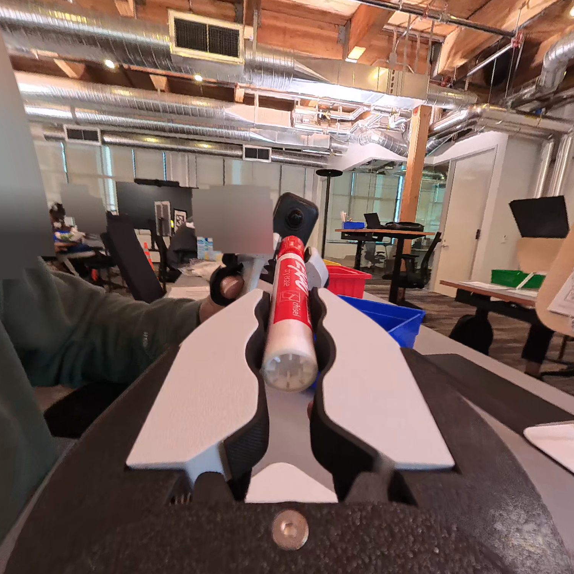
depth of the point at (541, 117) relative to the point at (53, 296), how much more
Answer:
12.0ft
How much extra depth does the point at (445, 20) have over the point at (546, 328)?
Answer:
4.0ft
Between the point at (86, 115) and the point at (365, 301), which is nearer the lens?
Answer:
the point at (365, 301)
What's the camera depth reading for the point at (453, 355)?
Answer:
2.2ft
